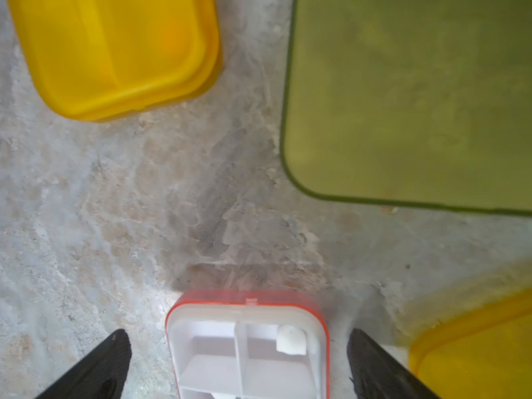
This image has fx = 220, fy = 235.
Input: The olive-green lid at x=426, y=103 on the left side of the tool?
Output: no
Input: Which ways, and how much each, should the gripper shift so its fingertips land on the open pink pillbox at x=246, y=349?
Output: 0.5 cm to the right, 1.5 cm down, 0.6 cm forward
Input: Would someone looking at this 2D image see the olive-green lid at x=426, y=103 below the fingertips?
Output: no
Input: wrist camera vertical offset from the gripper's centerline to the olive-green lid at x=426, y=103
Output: 8.5 cm up
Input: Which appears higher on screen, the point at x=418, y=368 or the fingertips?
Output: the fingertips
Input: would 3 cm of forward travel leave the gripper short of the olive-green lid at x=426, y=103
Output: no
